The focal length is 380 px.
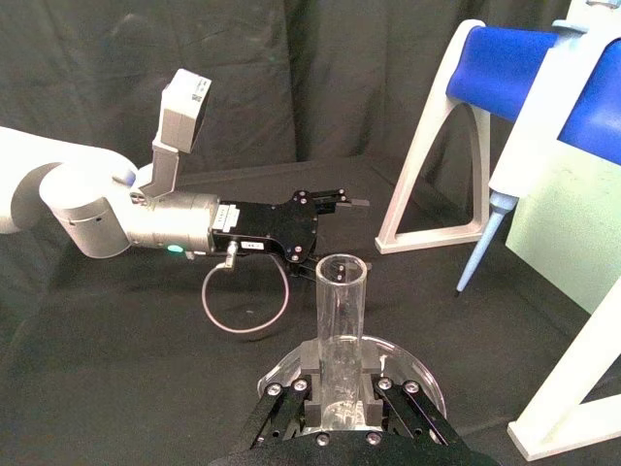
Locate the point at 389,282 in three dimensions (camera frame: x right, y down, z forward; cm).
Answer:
(9.8, 5.9, 47.0)

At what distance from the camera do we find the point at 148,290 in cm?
45.6

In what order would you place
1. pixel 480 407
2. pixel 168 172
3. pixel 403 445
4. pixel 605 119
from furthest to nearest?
pixel 480 407
pixel 168 172
pixel 605 119
pixel 403 445

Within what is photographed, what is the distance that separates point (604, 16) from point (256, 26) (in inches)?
20.97

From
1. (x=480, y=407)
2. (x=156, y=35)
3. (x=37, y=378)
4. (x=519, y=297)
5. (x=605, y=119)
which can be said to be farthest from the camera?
(x=156, y=35)

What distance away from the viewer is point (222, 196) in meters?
0.68

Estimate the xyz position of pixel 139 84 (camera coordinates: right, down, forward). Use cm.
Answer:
(-30.1, -26.3, 66.9)

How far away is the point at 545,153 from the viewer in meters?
0.27

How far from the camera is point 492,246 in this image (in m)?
0.53

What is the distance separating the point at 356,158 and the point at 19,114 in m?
0.63

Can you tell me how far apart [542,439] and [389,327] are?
0.16m

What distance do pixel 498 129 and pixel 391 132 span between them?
20.2cm

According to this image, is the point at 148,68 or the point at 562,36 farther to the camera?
the point at 148,68

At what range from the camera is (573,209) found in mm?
751

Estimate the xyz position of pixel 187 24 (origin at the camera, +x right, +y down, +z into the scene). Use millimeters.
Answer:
(-202, -347, 627)

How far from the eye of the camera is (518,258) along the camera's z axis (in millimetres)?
504

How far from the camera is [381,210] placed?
619 millimetres

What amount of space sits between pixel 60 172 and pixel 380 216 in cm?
42.5

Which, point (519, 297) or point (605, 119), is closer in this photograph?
point (605, 119)

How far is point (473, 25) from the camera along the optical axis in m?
0.39

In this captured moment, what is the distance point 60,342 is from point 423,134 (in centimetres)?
44.9

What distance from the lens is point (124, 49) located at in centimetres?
63.5
